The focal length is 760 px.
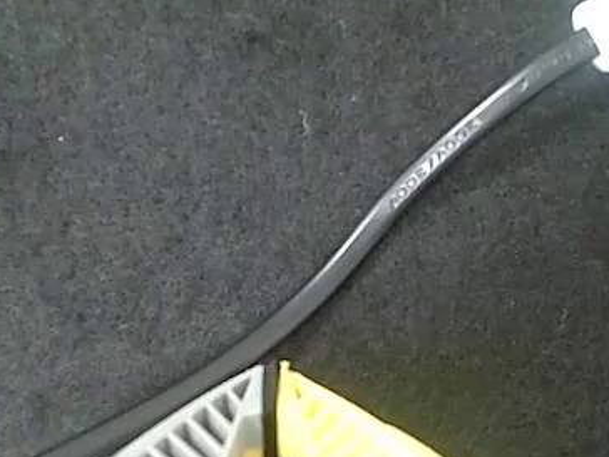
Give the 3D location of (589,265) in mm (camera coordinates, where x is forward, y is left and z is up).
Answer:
(131, -49, -6)

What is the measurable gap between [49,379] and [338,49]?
3.16 inches

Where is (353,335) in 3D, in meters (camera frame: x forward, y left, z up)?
(0.134, -0.009, -0.019)

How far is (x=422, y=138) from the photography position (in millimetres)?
137

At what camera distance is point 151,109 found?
14.3 cm

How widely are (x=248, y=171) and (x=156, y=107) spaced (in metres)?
0.02

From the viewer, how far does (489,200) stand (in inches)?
5.28

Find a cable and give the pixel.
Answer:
(422, 171)

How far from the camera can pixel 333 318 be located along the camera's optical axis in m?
0.14

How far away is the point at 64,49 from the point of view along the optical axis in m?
0.15

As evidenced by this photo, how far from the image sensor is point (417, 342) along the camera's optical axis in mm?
132

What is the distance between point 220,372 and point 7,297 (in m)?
0.04

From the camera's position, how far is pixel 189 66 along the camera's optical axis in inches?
5.65

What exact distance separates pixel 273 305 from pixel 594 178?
0.06 metres

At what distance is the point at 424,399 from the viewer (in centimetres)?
13.1
